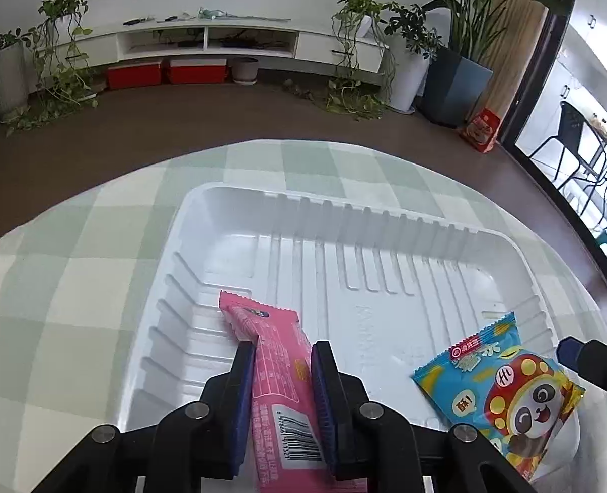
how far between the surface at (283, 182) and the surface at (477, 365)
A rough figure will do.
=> 8 in
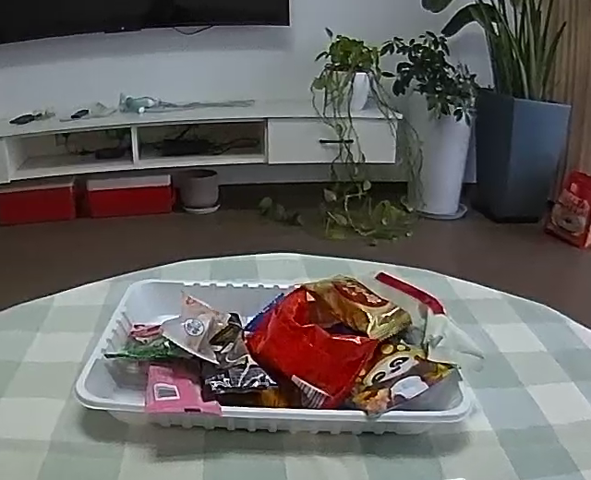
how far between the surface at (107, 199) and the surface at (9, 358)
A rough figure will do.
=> 70 in
